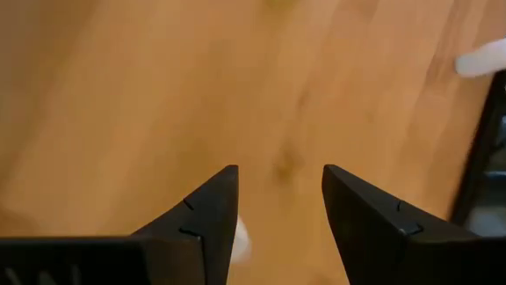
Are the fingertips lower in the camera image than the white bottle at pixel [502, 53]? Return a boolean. true
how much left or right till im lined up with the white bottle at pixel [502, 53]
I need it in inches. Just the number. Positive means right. 10.5
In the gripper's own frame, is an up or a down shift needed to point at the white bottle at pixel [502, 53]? up
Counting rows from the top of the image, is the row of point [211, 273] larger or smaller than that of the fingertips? larger
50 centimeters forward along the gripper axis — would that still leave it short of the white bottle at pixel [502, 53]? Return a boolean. false
